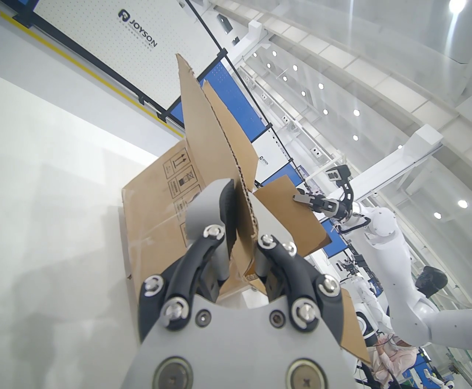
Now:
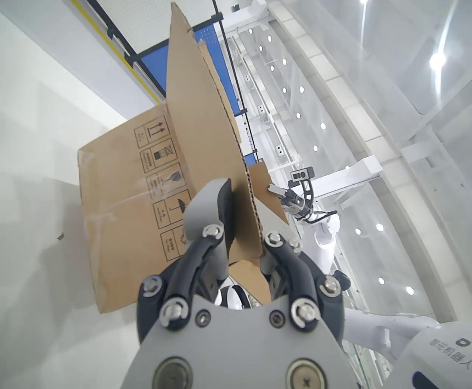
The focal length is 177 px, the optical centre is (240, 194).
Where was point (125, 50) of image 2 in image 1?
[157, 110]
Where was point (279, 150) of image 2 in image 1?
[316, 152]
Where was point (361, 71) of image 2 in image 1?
[378, 45]
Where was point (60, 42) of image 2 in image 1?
[106, 120]
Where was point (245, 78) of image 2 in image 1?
[262, 97]
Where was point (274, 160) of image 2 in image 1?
[313, 164]
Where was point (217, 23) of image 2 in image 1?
[223, 59]
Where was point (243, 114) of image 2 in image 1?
[269, 129]
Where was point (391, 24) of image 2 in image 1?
out of view
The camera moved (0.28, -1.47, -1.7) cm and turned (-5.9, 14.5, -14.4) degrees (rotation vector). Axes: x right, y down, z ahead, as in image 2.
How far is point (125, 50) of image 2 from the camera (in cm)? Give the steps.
Same point in image 1: (157, 110)
Lens distortion: too large to triangulate
Depth by eye ~ 186.4 cm
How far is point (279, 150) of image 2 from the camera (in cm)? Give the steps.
Same point in image 1: (316, 152)
Lens distortion: small
Without the rotation = (316, 152) rotated by (5.9, -14.5, 14.4) degrees = (278, 150)
Parallax in x = 278 - 279 = -1 px, too small to triangulate
Depth by eye ~ 728.6 cm
